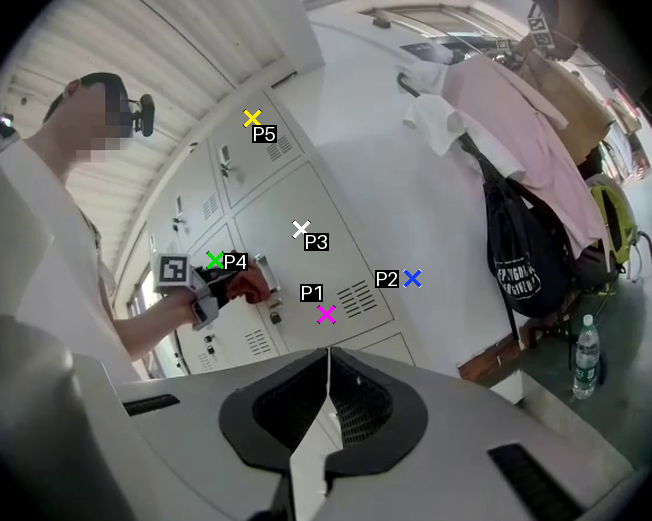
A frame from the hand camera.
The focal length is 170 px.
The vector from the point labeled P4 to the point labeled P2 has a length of 0.760 metres.
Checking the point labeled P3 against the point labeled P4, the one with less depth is the point labeled P3.
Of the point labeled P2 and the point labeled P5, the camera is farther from the point labeled P2.
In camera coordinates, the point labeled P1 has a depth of 0.359 metres.
